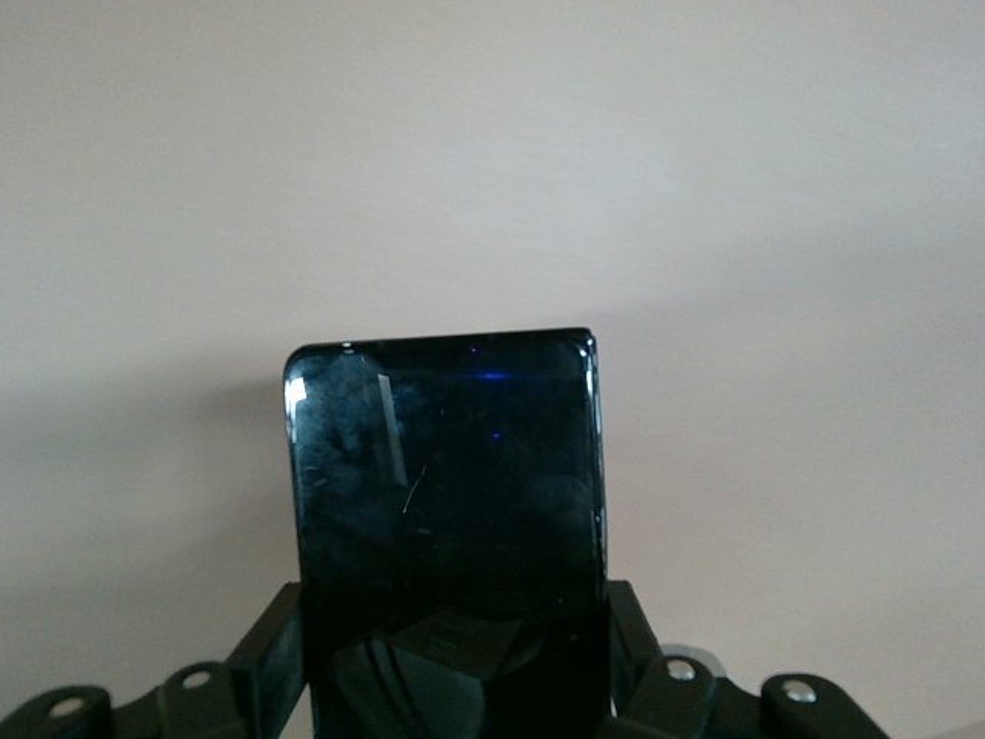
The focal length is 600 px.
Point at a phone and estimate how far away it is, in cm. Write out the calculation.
Position in the image: (447, 453)
Edge pixels: (298, 548), (604, 530)
Apparent span = √((604 - 298)² + (548 - 530)²) = 307 px
Actual span ≈ 7.1 cm
Depth = focal length × actual span / apparent span = 600 × 7.1 / 307 = 13.9 cm
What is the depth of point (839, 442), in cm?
28.6
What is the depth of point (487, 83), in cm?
23.4
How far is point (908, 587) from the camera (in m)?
0.305
